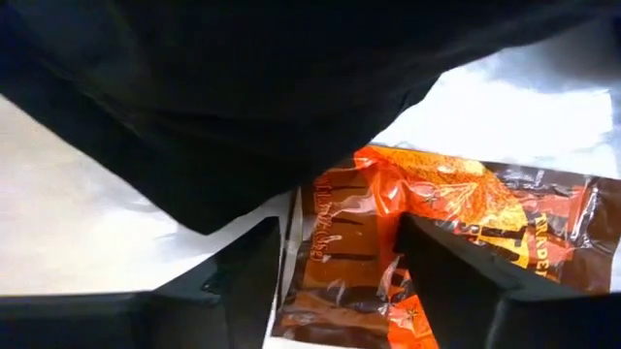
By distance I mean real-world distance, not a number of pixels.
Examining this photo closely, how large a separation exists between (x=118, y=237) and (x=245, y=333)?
3.08 inches

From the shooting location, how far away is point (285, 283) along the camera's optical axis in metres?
0.108

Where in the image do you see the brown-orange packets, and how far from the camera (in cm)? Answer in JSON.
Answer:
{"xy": [449, 201], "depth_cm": 11.2}

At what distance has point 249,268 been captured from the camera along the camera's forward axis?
0.071m

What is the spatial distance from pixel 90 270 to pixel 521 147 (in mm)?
172

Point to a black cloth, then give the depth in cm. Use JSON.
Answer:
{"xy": [243, 87], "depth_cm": 7.6}

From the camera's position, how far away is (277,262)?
0.320 ft

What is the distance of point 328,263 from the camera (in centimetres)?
10.7

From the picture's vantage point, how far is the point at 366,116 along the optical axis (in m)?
0.094

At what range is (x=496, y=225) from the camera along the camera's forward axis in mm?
114

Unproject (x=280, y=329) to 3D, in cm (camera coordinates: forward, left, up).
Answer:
(10.7, 1.2, -5.3)

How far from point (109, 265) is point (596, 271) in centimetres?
18.7

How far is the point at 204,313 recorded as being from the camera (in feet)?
0.164

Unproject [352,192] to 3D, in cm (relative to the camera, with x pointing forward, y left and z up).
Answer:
(10.8, -1.2, -0.6)

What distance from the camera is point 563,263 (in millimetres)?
117

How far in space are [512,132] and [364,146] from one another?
0.063m
